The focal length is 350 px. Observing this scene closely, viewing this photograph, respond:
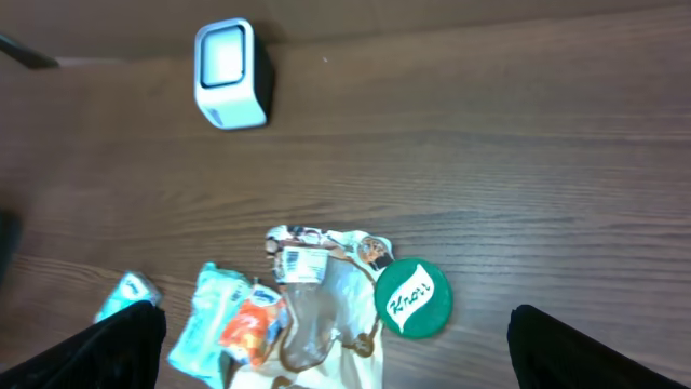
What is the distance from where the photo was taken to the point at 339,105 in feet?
1.58

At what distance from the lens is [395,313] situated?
0.953 ft

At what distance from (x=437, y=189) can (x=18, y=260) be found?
67.1 centimetres

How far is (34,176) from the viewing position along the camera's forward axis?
63.0 cm

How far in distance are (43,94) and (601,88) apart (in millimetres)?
958

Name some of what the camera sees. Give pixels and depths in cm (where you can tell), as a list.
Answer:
- clear-and-brown pouch (323,292)
- white scanner (230,72): 45.9 cm
- green Knorr lid (411,297): 29.0 cm
- teal packet (215,314): 40.4 cm

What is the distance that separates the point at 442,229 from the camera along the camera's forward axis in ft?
1.27

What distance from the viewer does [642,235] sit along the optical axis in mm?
329

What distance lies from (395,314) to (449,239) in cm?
12.7

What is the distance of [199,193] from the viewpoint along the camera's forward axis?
50.4 centimetres

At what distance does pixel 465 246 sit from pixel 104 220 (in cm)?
53.1

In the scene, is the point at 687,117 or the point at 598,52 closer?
the point at 687,117

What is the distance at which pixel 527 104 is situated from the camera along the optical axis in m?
0.40

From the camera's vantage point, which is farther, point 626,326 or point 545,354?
point 626,326

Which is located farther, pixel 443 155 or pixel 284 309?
pixel 443 155

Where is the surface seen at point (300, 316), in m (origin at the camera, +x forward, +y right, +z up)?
(0.369, -0.044, -0.130)

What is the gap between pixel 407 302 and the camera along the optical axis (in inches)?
11.43

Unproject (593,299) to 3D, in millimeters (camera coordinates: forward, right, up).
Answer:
(324, 234, -100)
